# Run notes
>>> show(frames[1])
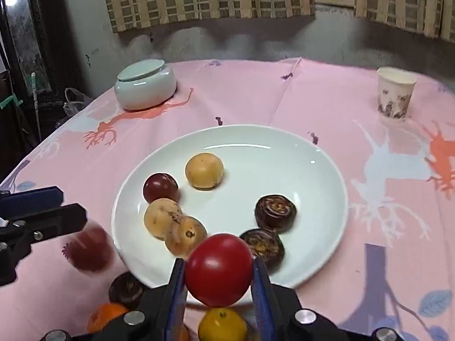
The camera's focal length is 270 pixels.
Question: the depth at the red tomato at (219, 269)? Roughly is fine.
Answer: It's 105 millimetres away.

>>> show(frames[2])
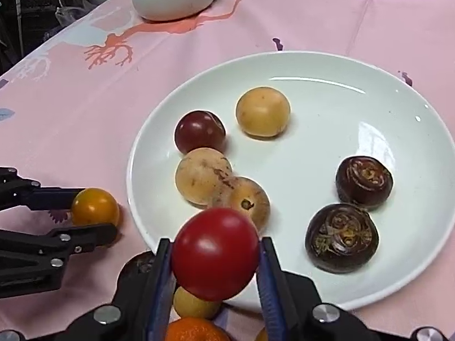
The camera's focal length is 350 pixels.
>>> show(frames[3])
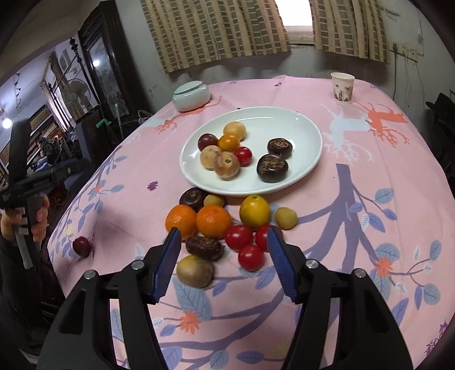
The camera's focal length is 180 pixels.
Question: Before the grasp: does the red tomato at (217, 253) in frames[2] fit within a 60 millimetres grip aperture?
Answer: yes

